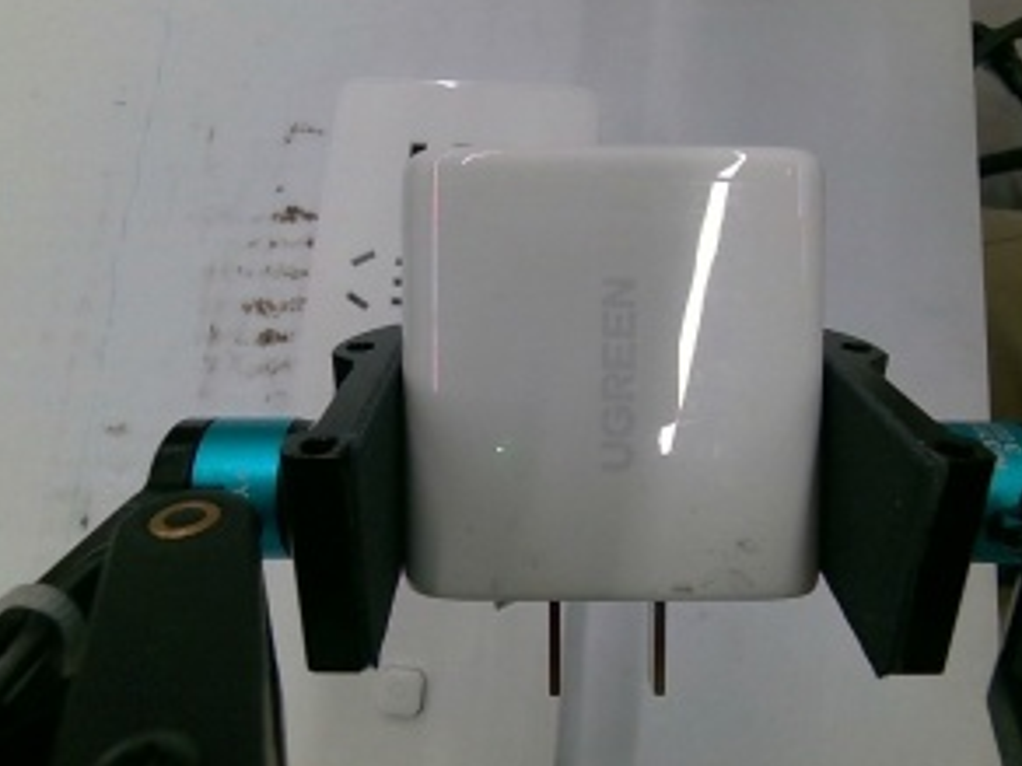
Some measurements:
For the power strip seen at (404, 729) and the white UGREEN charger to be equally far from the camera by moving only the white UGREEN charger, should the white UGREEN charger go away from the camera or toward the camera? away from the camera
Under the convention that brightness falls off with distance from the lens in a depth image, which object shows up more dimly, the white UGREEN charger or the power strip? the power strip
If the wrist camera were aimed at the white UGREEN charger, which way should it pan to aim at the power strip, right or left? left
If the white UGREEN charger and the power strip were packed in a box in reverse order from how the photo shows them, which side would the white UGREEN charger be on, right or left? left
